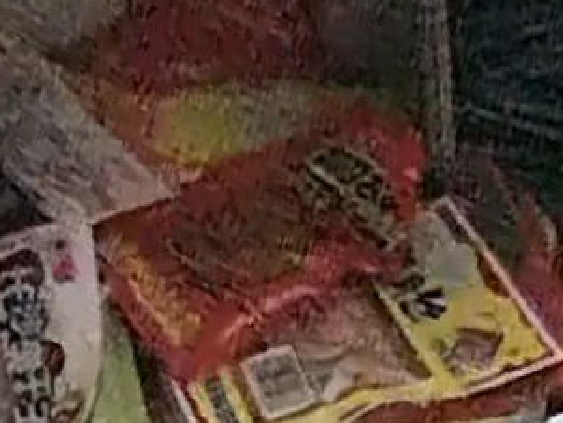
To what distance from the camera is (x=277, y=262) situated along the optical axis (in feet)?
1.812

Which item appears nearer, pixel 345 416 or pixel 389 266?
pixel 345 416

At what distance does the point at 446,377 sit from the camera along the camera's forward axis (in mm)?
516

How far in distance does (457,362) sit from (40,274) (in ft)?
0.582

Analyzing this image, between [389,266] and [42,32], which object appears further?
[42,32]

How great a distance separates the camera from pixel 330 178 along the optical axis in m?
0.591

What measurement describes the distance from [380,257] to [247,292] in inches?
2.40

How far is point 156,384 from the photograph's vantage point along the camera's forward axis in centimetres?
51.5

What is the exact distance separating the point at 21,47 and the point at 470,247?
246 mm

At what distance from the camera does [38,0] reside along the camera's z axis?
0.604 meters

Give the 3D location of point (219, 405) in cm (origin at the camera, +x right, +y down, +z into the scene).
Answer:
(-2.5, 7.8, 50.4)

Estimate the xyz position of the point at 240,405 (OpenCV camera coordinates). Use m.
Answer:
(-0.017, 0.078, 0.503)

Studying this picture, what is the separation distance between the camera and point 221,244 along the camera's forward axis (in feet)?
1.822

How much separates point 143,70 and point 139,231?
11.0cm

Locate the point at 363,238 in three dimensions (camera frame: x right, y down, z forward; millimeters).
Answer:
(36, 12, 562)

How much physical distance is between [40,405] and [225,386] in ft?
0.249

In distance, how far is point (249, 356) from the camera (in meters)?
0.523

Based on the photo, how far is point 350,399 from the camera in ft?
1.658

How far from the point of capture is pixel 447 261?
21.62 inches

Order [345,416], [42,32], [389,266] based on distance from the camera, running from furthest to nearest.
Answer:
1. [42,32]
2. [389,266]
3. [345,416]

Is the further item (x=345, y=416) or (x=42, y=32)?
(x=42, y=32)

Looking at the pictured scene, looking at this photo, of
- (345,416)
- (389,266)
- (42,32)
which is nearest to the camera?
(345,416)

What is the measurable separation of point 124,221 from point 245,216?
54 millimetres
